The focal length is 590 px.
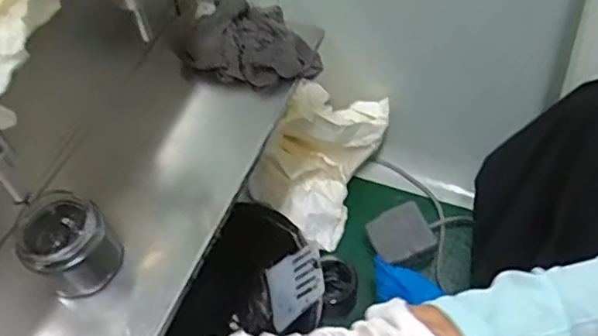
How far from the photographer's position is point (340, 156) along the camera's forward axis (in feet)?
2.775

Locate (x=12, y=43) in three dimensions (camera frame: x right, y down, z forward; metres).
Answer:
(-0.205, -0.089, 0.421)

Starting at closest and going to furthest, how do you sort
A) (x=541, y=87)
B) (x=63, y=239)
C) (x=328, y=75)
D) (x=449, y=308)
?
(x=449, y=308) → (x=63, y=239) → (x=541, y=87) → (x=328, y=75)

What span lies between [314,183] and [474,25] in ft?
1.015

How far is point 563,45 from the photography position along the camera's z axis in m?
0.621

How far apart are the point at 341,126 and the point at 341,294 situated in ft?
0.735

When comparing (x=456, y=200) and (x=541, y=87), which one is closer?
(x=541, y=87)

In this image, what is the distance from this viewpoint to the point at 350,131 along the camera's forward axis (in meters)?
0.779

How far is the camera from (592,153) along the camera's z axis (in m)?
0.458

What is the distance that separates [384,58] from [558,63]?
0.807 feet

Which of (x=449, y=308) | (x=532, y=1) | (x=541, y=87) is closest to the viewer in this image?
(x=449, y=308)

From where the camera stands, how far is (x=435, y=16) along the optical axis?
719 millimetres

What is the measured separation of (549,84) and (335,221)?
327 millimetres

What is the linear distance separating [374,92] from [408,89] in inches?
2.12

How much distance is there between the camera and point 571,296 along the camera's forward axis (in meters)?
0.292

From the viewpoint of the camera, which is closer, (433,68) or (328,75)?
(433,68)

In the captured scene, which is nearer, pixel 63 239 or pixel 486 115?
pixel 63 239

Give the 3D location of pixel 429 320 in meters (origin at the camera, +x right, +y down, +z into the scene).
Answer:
(0.063, 0.074, 0.284)

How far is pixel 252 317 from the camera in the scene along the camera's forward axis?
740mm

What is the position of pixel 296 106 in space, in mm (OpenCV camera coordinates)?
(-4, -86, 824)

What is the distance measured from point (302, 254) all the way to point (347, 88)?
0.876 feet

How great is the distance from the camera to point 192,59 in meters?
0.605

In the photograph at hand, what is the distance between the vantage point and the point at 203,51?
1.952 feet
